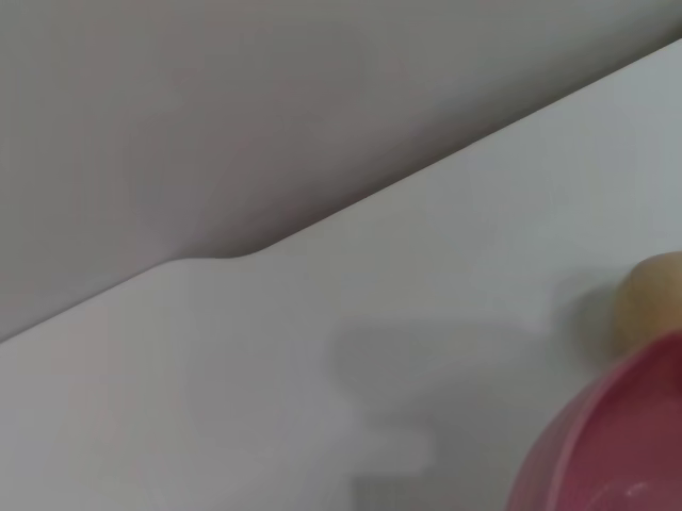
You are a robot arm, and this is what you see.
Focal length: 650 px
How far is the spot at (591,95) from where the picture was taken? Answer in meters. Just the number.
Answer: 0.396
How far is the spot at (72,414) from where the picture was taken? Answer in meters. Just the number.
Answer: 0.349
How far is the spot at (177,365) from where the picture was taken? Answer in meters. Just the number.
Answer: 0.352
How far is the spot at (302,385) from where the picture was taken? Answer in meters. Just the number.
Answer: 0.333
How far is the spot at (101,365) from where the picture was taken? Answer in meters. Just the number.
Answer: 0.361
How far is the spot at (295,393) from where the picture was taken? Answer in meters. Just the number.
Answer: 0.332
